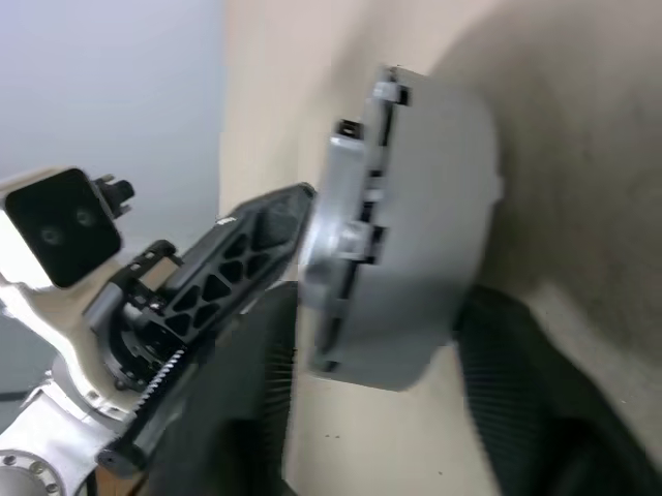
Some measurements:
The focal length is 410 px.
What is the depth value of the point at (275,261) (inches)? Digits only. 5.4
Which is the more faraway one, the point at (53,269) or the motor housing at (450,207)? point at (53,269)
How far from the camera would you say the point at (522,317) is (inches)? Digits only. 2.9
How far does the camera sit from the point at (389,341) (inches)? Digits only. 3.5
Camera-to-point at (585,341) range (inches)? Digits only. 3.6
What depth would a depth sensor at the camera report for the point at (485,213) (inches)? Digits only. 3.3
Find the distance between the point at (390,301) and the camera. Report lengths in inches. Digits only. 3.3
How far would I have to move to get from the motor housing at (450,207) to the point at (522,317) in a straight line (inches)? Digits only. 1.0
